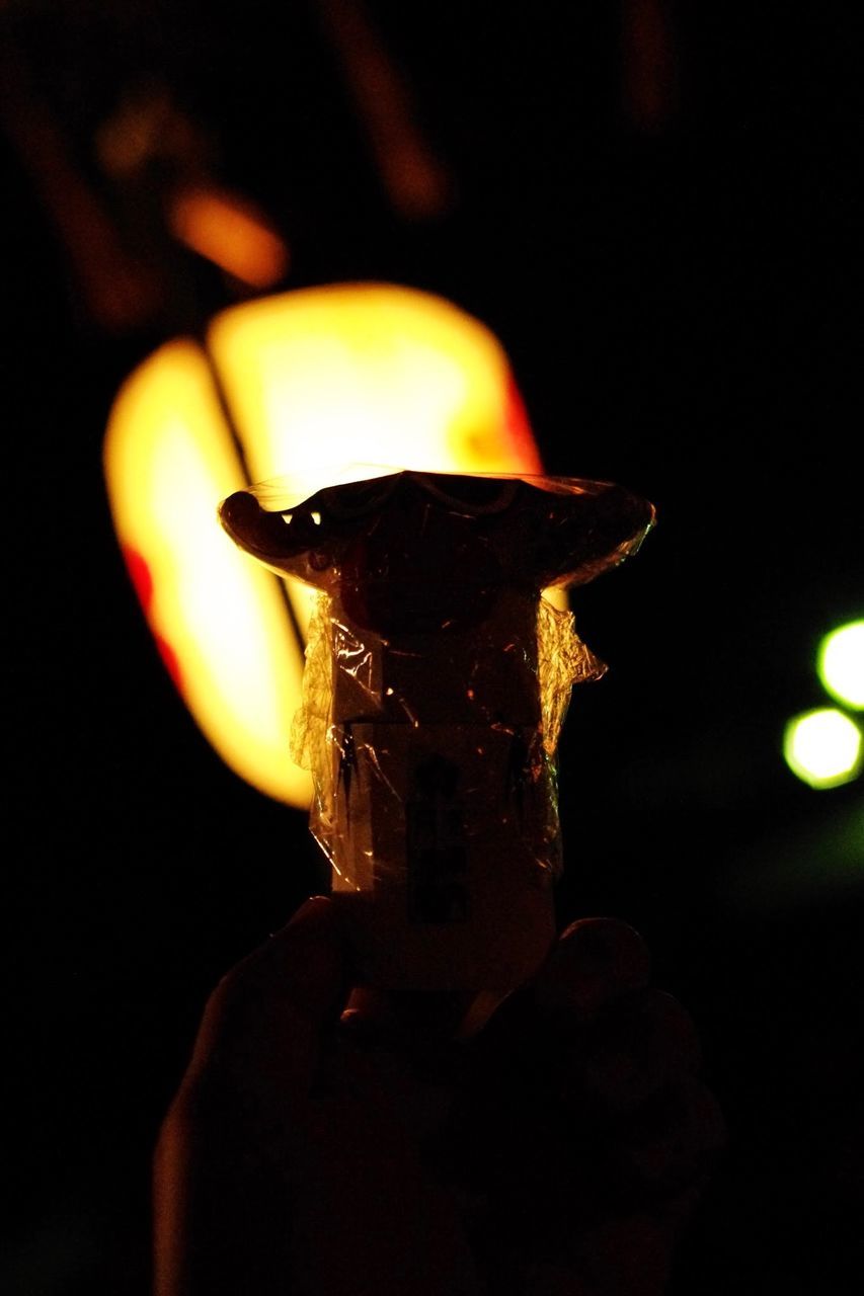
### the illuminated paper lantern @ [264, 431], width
0.39 meters

